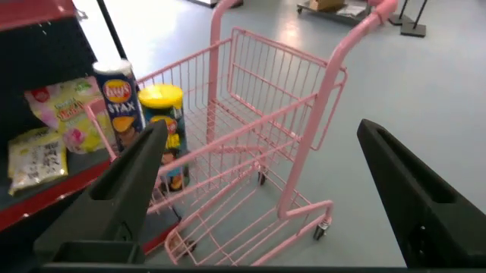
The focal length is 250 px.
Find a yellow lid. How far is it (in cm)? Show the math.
Pixel: (161, 95)
Opposite edges: (138, 96), (182, 96)
Apparent size = 182 - 138 = 44 px
True size: about 6.6 cm
Depth = focal length * true size / apparent size = 250 * 6.6 / 44 = 37.5 cm
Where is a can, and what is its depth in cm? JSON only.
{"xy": [114, 73], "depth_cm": 47.1}
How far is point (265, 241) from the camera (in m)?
1.01
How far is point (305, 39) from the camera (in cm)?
267.6
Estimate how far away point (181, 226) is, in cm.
100.5
